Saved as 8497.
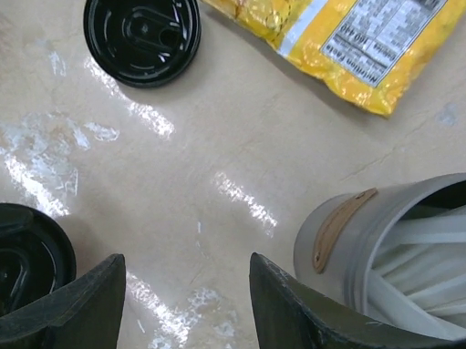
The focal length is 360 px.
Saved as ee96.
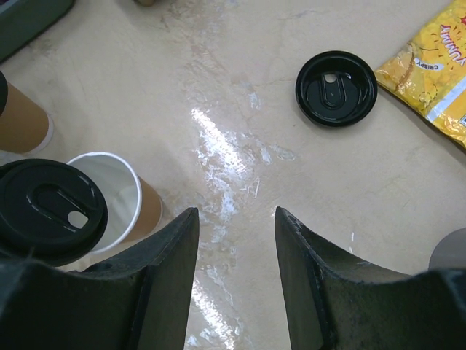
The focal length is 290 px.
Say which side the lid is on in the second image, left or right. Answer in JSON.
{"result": "right"}
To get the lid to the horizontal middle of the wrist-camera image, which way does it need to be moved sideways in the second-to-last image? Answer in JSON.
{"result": "right"}
